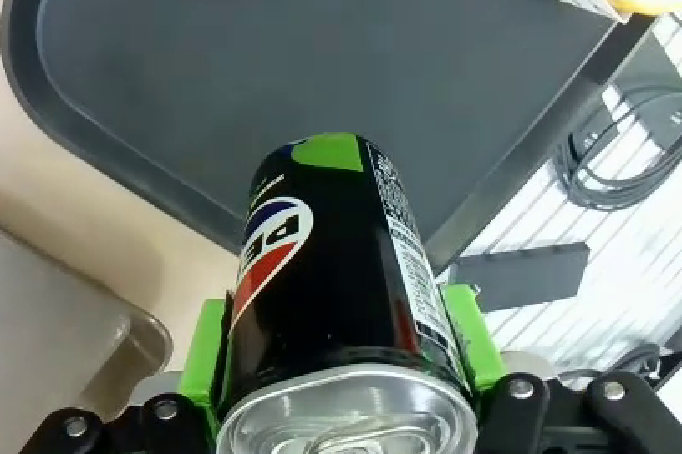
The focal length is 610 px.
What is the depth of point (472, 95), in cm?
30.4
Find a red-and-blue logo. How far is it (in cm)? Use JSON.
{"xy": [283, 222], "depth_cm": 14.4}
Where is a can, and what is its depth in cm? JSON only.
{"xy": [350, 424], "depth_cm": 9.7}
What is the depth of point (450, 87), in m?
0.299
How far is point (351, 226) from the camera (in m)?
0.137
